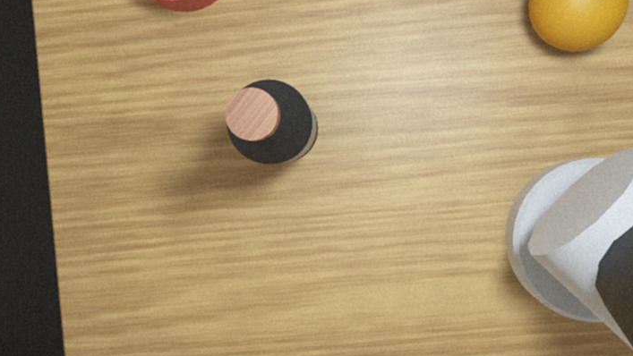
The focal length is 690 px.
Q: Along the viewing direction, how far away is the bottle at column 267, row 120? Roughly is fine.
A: Depth: 39 centimeters.
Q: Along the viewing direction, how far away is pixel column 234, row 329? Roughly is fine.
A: Depth: 63 centimeters.
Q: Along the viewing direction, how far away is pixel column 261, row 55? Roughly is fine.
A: Depth: 62 centimeters.
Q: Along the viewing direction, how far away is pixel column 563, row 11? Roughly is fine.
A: Depth: 54 centimeters.
